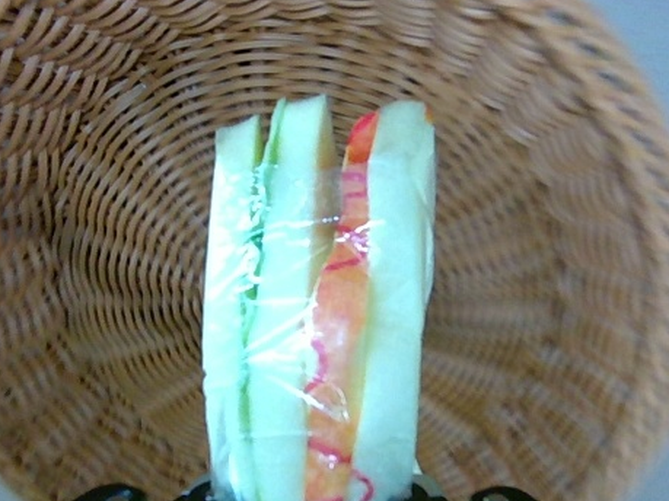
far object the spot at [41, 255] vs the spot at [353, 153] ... spot at [41, 255]
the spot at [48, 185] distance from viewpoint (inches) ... 10
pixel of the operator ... Not in this picture
